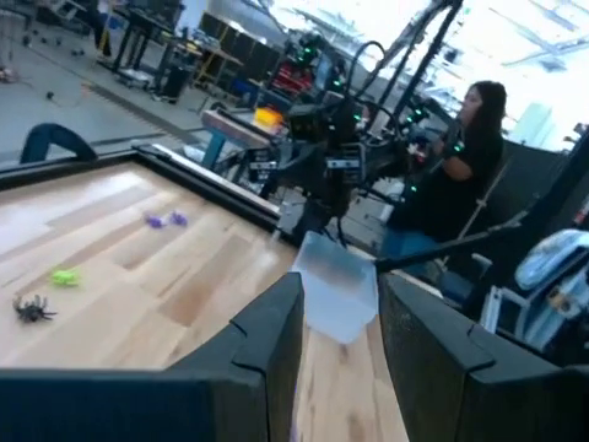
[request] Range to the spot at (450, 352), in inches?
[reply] 2.6 in.
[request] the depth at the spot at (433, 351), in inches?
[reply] 2.8 in.
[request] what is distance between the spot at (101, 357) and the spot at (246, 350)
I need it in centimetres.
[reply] 32.3 cm.
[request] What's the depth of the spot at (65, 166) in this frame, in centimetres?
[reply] 58.8 cm.
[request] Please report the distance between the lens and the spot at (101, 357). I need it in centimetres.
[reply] 33.3 cm.
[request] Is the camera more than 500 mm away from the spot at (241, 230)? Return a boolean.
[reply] True
